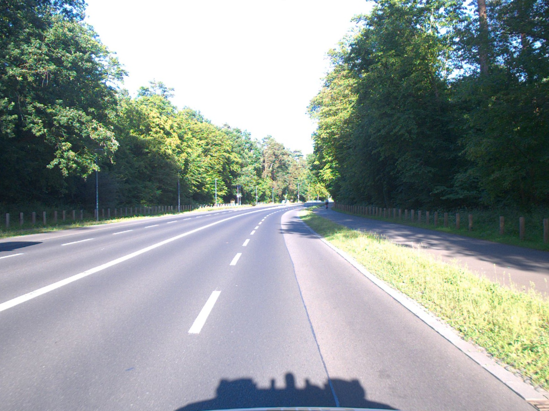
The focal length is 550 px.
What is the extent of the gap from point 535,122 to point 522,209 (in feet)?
10.9

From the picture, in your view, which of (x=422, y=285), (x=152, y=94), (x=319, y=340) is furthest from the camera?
(x=152, y=94)

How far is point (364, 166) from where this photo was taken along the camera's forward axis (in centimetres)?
4599

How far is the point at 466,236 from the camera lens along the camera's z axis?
68.7 feet

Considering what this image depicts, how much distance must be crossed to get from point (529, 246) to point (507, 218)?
18.2ft

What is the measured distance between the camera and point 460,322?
22.9 ft

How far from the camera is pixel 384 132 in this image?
33009 millimetres

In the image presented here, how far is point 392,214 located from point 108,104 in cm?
2114

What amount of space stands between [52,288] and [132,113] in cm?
6503

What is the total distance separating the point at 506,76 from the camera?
69.4ft

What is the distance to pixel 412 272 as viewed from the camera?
37.0ft

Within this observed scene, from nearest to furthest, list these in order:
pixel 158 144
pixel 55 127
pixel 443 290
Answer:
1. pixel 443 290
2. pixel 55 127
3. pixel 158 144

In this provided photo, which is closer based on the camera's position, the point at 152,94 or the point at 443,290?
the point at 443,290

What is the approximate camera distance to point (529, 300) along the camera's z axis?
7.55 meters

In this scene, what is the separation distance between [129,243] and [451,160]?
74.4 feet

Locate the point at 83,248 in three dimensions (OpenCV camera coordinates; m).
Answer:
(-5.77, 1.23, 16.81)

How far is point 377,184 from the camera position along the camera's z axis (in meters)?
48.7

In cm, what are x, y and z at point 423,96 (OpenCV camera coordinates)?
(963, -673, 3556)

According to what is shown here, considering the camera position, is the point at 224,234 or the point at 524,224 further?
the point at 224,234

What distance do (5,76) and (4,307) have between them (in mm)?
22952

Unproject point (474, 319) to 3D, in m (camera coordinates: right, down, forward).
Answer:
(2.55, 1.39, 7.06)

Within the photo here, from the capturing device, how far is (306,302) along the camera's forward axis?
8.25 meters

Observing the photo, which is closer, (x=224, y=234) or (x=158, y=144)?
(x=224, y=234)
